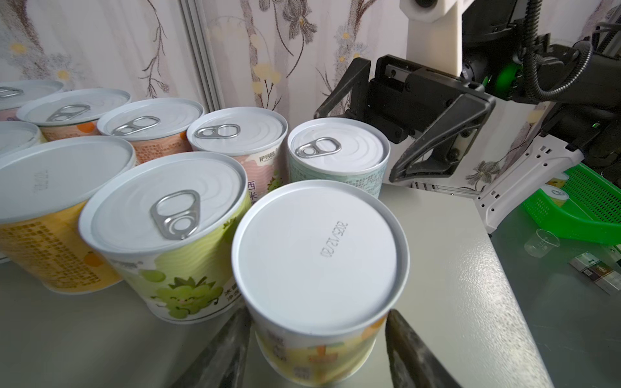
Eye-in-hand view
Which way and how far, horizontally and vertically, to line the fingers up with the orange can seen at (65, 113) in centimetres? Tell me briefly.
Move 20.1 centimeters left and 6.2 centimeters up.
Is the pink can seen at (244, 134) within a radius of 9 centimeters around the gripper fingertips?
no
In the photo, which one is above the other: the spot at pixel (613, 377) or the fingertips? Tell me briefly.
The fingertips appear above the spot at pixel (613, 377) in the photo.
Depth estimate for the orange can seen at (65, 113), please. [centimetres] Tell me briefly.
17.5 centimeters.
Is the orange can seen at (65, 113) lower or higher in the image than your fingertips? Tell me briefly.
In the image, the orange can seen at (65, 113) appears higher than the fingertips.
